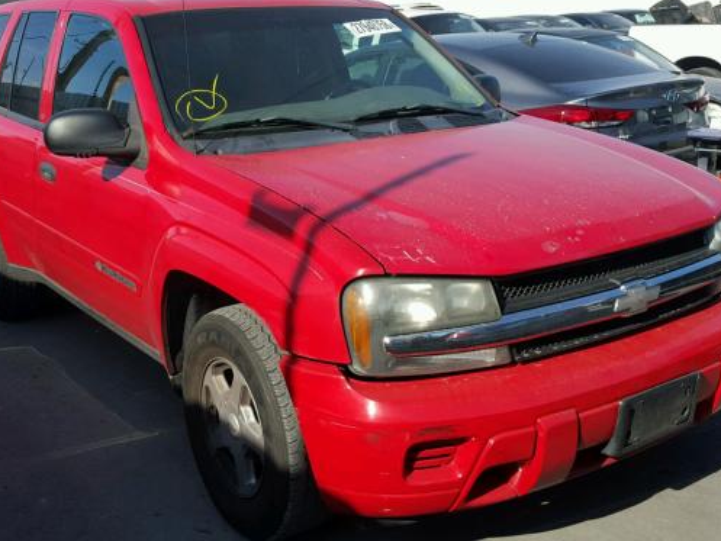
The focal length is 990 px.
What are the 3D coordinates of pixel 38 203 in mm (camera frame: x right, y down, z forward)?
(-1530, -317, 4695)

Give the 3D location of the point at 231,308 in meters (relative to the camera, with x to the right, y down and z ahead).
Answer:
(-0.41, 0.12, 3.17)

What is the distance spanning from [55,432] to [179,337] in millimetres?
990

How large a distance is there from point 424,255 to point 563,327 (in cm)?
47

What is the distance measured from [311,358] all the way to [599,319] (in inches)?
34.4

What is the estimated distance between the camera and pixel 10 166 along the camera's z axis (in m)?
4.99

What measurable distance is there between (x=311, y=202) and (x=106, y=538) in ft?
4.55

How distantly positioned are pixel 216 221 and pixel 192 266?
0.59ft

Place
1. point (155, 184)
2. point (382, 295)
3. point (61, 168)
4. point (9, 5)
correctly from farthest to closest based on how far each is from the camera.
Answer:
point (9, 5) > point (61, 168) > point (155, 184) > point (382, 295)

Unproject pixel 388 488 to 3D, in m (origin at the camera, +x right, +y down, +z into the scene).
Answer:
(0.08, 0.61, 2.78)

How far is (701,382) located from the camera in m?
3.15

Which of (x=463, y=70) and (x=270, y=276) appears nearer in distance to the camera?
(x=270, y=276)

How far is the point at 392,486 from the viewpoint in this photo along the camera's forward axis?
2783mm

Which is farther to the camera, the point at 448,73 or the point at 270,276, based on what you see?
the point at 448,73

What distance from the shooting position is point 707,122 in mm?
7529

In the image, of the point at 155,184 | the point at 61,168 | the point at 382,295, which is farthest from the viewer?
the point at 61,168

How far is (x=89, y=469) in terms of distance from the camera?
3.96 m

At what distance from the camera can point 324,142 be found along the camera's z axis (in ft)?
12.3

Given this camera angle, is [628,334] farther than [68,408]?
No

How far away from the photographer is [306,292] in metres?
2.85

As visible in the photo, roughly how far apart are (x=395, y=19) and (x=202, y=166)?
5.78ft

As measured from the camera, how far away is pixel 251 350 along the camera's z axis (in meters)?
3.02

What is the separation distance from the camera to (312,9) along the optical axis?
449cm
